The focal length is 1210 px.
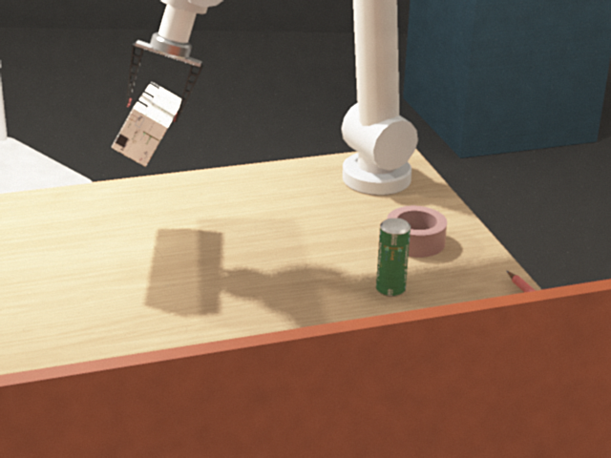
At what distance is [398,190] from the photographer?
2.460 meters

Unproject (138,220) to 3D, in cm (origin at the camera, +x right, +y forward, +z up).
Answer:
(-32.2, 233.6, 1.6)

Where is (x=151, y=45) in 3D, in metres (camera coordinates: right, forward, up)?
(-0.269, 2.106, 0.320)

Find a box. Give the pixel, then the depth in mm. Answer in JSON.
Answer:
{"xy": [147, 124], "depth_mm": 2056}

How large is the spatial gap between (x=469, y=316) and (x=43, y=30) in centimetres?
436.2

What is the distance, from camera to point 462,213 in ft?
7.867

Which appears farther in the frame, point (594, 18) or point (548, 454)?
point (594, 18)

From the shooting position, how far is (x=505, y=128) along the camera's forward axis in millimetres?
4376

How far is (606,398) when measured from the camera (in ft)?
4.996

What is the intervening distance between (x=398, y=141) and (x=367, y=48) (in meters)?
0.210

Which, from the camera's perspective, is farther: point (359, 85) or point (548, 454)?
point (359, 85)

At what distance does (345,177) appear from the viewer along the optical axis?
248.4 cm

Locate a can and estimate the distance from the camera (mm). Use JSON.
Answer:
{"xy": [392, 257], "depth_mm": 2079}

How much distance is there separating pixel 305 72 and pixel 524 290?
304.9 centimetres

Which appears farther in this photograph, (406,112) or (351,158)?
(406,112)

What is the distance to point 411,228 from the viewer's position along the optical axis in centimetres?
232.1

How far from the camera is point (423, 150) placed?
14.555 feet

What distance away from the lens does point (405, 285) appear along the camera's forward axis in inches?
83.69

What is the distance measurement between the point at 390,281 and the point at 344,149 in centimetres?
235.4
